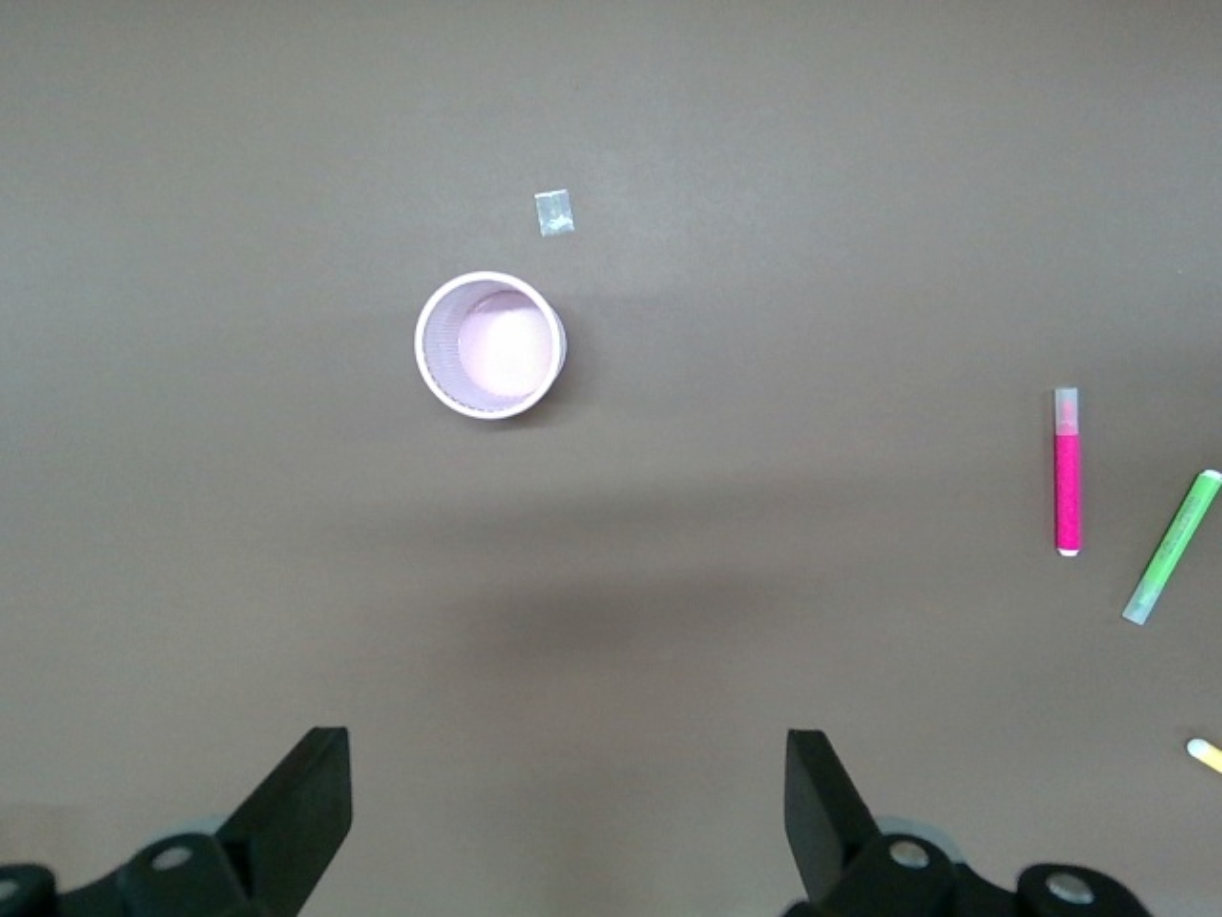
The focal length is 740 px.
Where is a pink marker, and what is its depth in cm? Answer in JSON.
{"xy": [1066, 396], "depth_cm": 55.7}
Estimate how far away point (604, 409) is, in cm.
56.1
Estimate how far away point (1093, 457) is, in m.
0.567
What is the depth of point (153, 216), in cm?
53.7
